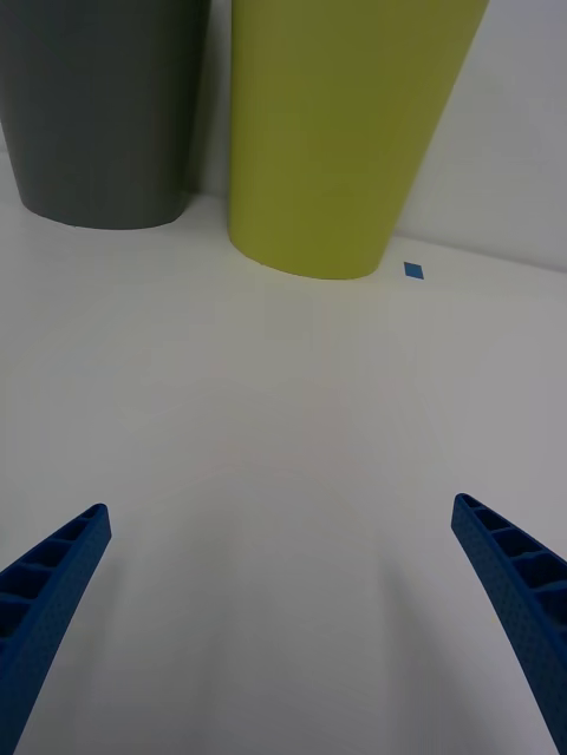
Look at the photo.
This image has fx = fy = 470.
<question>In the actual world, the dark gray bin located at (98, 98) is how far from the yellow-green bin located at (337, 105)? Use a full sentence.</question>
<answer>The estimated distance from the yellow-green bin located at (337, 105) to the dark gray bin located at (98, 98) is 0.180 meters.</answer>
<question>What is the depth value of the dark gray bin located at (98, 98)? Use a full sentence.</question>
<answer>In this image, the depth of the dark gray bin located at (98, 98) is roughly 0.347 meters.</answer>
